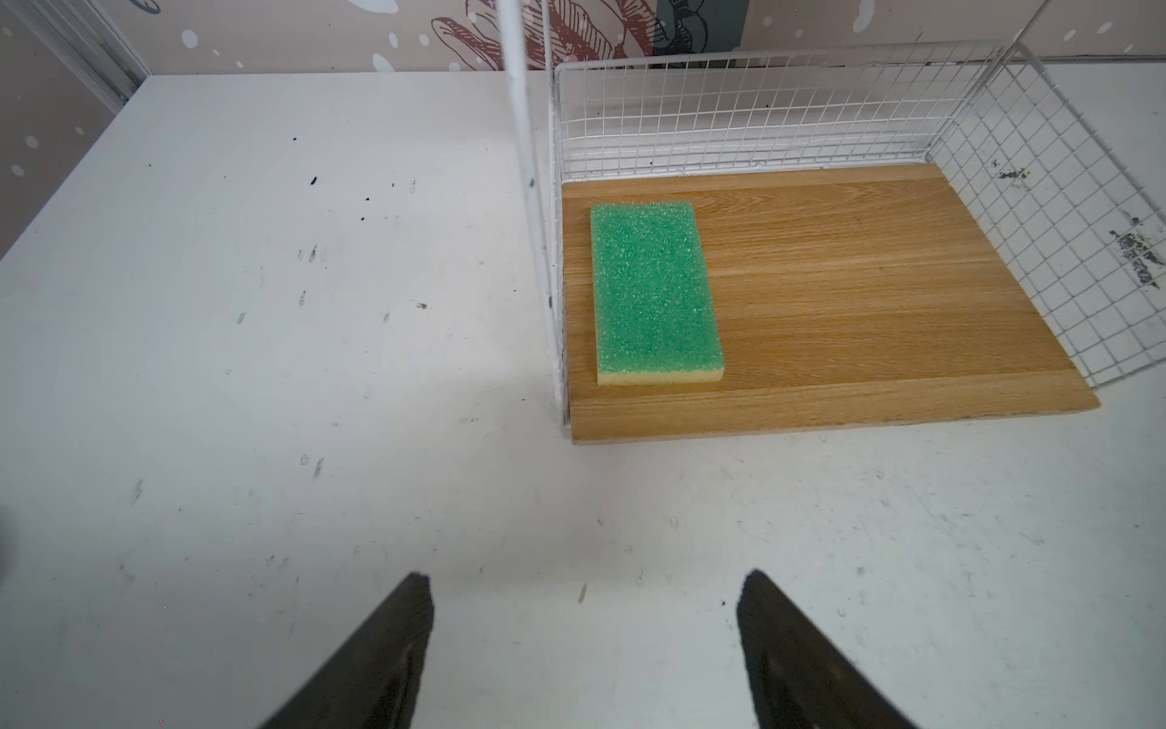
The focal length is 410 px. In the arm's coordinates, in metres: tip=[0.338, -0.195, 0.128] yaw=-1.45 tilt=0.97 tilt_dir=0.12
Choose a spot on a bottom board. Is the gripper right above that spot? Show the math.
Bottom board: at (880, 320)
Going straight down, the gripper lands at: (577, 596)
Error right in the image ~ 0.186 m
Error up in the image ~ 0.136 m
Image right, in the arm's axes = (cos(yaw), sin(yaw)) = (cos(-1.45), sin(-1.45)) = (0.121, -0.993)
Image up, in the arm's axes = (-sin(yaw), cos(yaw)) = (0.993, 0.121)
Move = error right * image right + error up * image up = 0.186 * (0.121, -0.993) + 0.136 * (0.993, 0.121) = (0.158, -0.168) m
Goal = tip + move = (0.338, -0.195) + (0.158, -0.168) = (0.496, -0.363) m
Distance to move = sqrt(0.158**2 + (-0.168)**2) = 0.231 m
Lined up (within 0.02 m)? 0.231 >= 0.02, so no
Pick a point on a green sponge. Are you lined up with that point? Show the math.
Green sponge: at (658, 340)
Going straight down, the gripper lands at: (577, 596)
Error right in the image ~ 0.044 m
Error up in the image ~ 0.114 m
Image right, in the arm's axes = (cos(yaw), sin(yaw)) = (cos(-1.45), sin(-1.45)) = (0.121, -0.993)
Image up, in the arm's axes = (-sin(yaw), cos(yaw)) = (0.993, 0.121)
Move = error right * image right + error up * image up = 0.044 * (0.121, -0.993) + 0.114 * (0.993, 0.121) = (0.119, -0.030) m
Goal = tip + move = (0.338, -0.195) + (0.119, -0.030) = (0.457, -0.225) m
Distance to move = sqrt(0.119**2 + (-0.030)**2) = 0.123 m
Lined up (within 0.02 m)? 0.123 >= 0.02, so no
